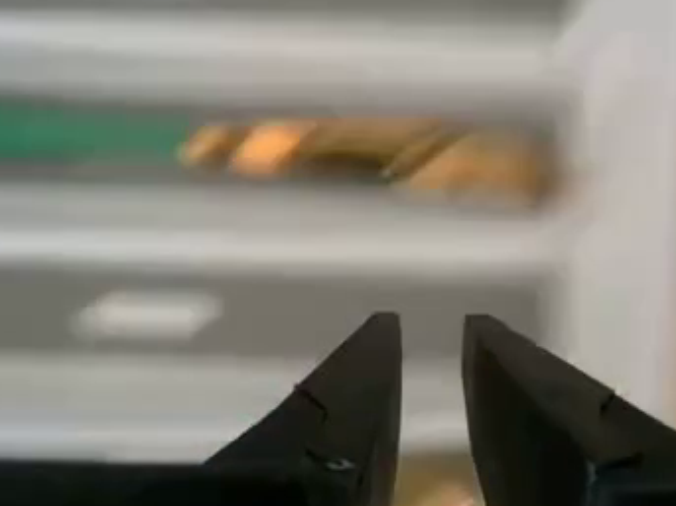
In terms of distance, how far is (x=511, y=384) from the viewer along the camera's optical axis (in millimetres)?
76

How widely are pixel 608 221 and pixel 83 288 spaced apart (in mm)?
186

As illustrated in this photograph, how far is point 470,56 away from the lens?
0.703 feet

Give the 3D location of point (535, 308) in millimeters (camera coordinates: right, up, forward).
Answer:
(70, -19, 225)

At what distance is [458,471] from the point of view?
0.222 metres

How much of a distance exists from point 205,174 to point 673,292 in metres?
0.173

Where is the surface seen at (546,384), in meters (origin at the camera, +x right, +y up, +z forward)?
(0.025, -0.016, 0.076)

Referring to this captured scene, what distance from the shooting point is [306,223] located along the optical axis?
0.221m

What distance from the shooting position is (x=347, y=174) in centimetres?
21.9

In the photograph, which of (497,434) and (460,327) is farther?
(460,327)

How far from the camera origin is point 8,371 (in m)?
0.230

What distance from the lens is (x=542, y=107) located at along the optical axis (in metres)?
0.216

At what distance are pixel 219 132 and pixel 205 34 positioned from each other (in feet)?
0.109

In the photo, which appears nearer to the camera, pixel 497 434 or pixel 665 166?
pixel 497 434

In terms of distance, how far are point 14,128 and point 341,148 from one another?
11.1 centimetres

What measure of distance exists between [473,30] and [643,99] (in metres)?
0.064

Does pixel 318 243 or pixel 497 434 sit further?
pixel 318 243

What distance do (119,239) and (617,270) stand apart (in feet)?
0.577

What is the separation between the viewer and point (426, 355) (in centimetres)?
22.7

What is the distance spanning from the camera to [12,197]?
220mm

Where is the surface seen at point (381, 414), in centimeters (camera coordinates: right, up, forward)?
(0.5, -1.8, 7.3)
